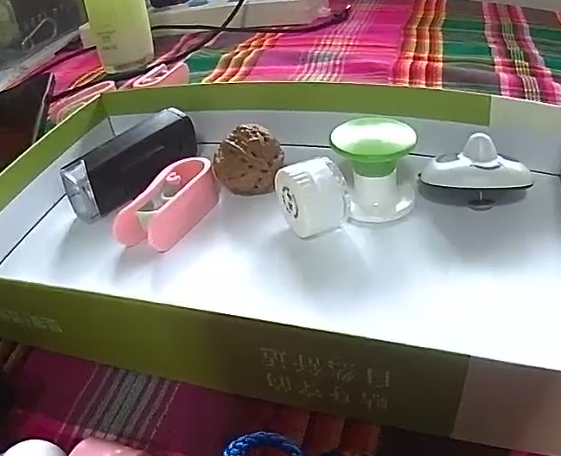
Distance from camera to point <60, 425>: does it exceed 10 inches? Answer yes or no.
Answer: no
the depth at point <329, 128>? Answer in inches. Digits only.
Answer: 9.9
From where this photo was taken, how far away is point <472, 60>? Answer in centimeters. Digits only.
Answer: 34.5
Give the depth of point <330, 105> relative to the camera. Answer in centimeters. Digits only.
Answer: 24.4
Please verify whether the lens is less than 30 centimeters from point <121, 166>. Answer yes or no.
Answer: yes
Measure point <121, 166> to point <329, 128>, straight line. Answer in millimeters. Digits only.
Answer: 97
